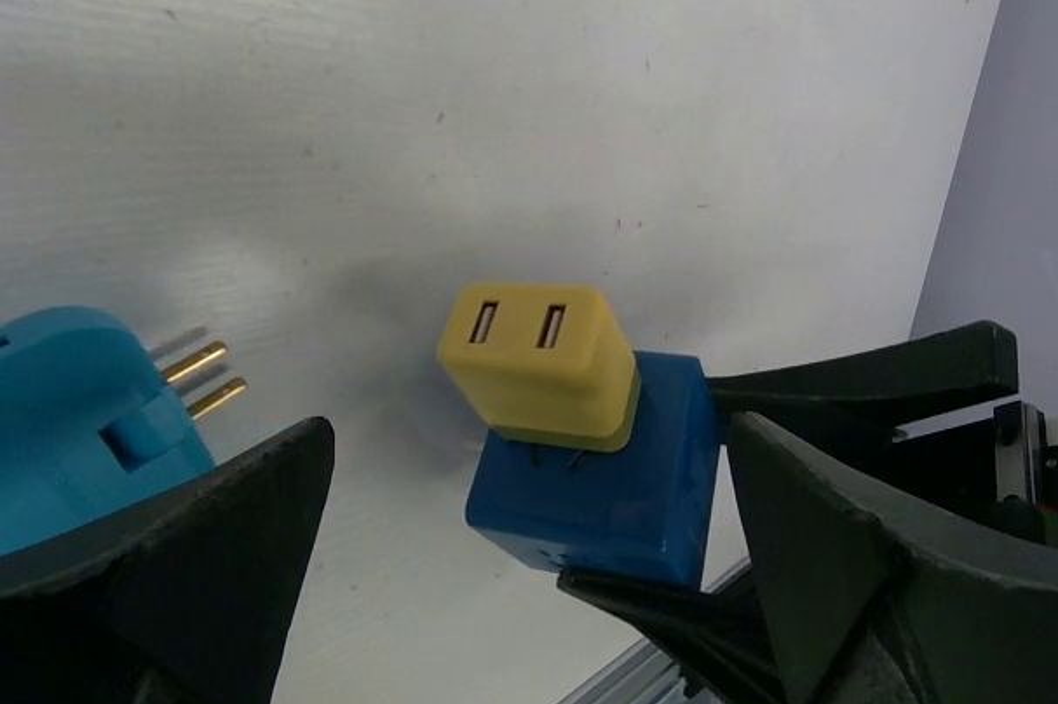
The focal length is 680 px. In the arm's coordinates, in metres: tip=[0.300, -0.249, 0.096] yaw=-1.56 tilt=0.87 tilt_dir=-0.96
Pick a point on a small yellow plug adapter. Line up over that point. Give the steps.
Small yellow plug adapter: pixel (541, 356)
Going straight down, the gripper lands at: (469, 384)
Offset right in the picture ≈ 0.009 m
Offset up in the picture ≈ 0.010 m
Picture right, in the arm's axes = (cos(yaw), sin(yaw)) = (cos(-1.56), sin(-1.56)) = (0.011, -1.000)
Picture up, in the arm's axes = (-sin(yaw), cos(yaw)) = (1.000, 0.011)
Move = offset right × picture right + offset up × picture up = 0.009 × (0.011, -1.000) + 0.010 × (1.000, 0.011) = (0.010, -0.009) m
New position = tip + move = (0.300, -0.249) + (0.010, -0.009) = (0.310, -0.258) m
Distance to move = √(0.010² + (-0.009)²) = 0.013 m
Lined up to begin with (within 0.02 m)? 0.013 < 0.02, so yes
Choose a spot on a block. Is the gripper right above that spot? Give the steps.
Block: pixel (630, 511)
Going straight down, the gripper lands at: (469, 384)
Offset right in the picture ≈ 0.030 m
Offset up in the picture ≈ -0.037 m
Picture right, in the arm's axes = (cos(yaw), sin(yaw)) = (cos(-1.56), sin(-1.56)) = (0.011, -1.000)
Picture up, in the arm's axes = (-sin(yaw), cos(yaw)) = (1.000, 0.011)
Move = offset right × picture right + offset up × picture up = 0.030 × (0.011, -1.000) + (-0.037) × (1.000, 0.011) = (-0.037, -0.030) m
New position = tip + move = (0.300, -0.249) + (-0.037, -0.030) = (0.263, -0.279) m
Distance to move = √((-0.037)² + (-0.030)²) = 0.048 m
Lined up (within 0.02 m)? 0.048 ≥ 0.02, so no
